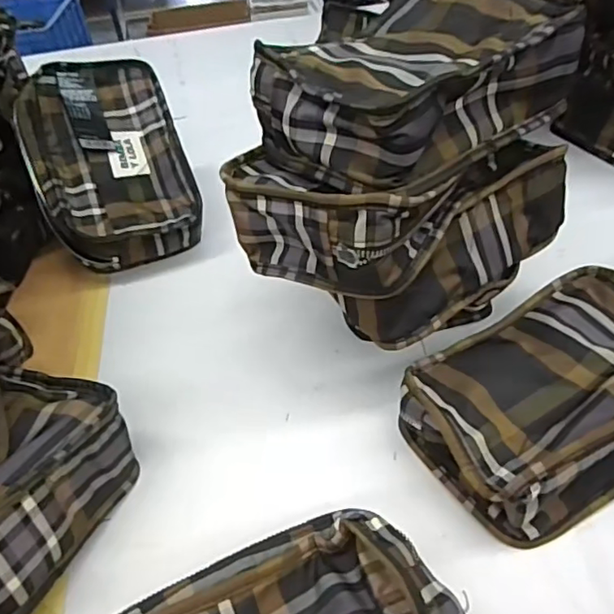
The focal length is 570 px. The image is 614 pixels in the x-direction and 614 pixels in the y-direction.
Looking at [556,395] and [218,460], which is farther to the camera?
[218,460]

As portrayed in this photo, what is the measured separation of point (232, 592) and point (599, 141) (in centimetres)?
64.9

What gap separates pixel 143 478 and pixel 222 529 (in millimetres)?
66

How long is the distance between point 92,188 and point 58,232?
0.170 feet

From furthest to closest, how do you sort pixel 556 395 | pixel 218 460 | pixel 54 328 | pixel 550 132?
pixel 550 132 → pixel 54 328 → pixel 218 460 → pixel 556 395

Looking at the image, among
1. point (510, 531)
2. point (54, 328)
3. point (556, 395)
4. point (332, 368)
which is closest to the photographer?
point (510, 531)

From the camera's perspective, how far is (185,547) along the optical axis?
33.7cm

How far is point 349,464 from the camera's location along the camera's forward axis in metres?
0.370

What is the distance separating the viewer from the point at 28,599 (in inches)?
11.33

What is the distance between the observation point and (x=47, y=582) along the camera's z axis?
30.0cm

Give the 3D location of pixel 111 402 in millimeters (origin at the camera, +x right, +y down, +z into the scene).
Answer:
(-118, 58, 342)

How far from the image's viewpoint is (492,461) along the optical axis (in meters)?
0.311

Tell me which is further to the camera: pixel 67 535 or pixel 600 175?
pixel 600 175

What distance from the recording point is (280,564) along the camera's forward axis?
0.907 feet

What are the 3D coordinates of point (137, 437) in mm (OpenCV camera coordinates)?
(-119, 92, 398)

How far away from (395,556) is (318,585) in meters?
0.044

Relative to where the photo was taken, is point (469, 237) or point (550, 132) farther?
point (550, 132)

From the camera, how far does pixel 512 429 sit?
0.324m

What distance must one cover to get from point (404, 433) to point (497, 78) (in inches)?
8.93

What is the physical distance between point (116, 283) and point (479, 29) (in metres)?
0.384

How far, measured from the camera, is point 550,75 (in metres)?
0.351

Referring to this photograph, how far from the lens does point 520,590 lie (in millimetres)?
291

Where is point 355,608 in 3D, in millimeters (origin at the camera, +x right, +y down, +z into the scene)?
(23, 142, 258)
